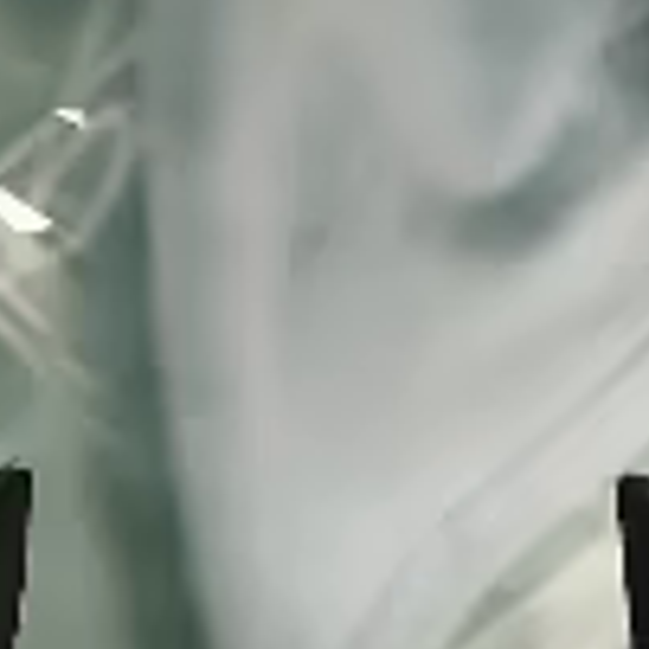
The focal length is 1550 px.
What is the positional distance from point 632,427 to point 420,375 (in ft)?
0.229

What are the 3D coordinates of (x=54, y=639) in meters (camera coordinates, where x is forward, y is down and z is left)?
(0.198, 0.040, 0.034)

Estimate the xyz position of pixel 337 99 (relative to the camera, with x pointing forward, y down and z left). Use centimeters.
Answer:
(19.0, -2.8, -0.2)

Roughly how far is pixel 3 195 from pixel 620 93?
0.353 feet

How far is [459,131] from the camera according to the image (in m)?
0.209

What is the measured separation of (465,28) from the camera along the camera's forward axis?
0.201 m

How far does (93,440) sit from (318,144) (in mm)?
45

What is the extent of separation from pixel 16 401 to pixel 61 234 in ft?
0.067

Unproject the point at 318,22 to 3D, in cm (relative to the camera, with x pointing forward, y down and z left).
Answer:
(18.2, -3.6, 0.1)

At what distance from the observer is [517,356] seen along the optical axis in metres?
0.244

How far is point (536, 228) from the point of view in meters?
0.233

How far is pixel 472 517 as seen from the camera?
0.844 ft

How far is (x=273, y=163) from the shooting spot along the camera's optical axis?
18.7 centimetres

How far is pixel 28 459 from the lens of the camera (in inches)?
7.10

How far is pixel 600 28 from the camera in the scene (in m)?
0.222

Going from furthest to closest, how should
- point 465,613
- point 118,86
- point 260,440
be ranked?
1. point 465,613
2. point 260,440
3. point 118,86

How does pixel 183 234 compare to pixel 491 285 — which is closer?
pixel 183 234

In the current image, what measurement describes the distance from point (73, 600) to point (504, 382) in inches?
3.21

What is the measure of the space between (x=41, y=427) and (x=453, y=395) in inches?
3.06

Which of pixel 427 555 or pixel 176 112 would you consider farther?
pixel 427 555

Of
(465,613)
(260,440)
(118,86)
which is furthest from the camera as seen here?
(465,613)

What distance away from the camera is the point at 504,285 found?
9.19 inches

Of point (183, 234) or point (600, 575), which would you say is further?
point (600, 575)
